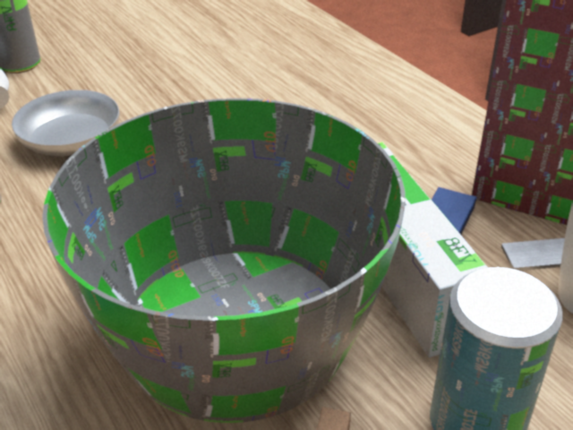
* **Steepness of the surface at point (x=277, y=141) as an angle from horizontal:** 81°
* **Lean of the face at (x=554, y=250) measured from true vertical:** 90°
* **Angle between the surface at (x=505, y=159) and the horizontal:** 90°
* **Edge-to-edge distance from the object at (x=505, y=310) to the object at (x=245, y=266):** 4.3 cm
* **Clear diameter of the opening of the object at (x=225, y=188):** 23.7 cm
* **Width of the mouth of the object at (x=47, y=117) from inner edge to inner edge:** 10.8 cm
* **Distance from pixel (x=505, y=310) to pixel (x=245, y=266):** 26.5 cm
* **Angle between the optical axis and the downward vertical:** 51°
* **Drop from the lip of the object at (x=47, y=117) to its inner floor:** 2.2 cm
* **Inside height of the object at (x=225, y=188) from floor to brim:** 13.6 cm
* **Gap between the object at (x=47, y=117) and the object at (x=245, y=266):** 17.5 cm
